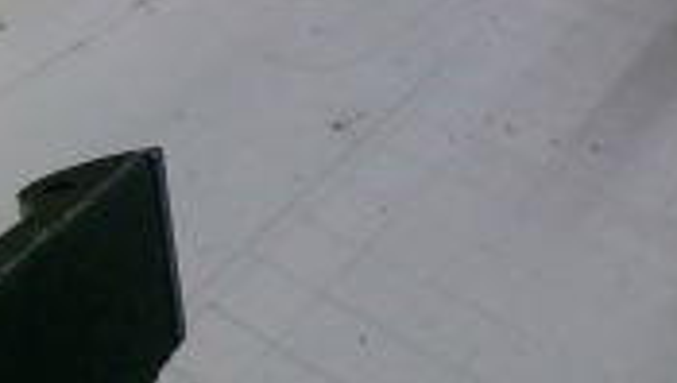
Okay, point column 183, row 13 versus point column 319, row 330: which one's closer to the camera? Tell me briefly.
point column 319, row 330
Which is at a greater distance from the camera, point column 547, row 272 or point column 620, row 98? Tell me briefly.
Farther: point column 620, row 98
Is point column 32, row 253 further away from the camera than point column 574, row 67? (Y/N)
N.
distance from camera to point column 535, row 156? Tell me briefly.
About 27.6 cm from the camera.
How far is it from point column 32, row 253 over to point column 535, row 156? Tell me briefly.
Close to 22.0 cm.
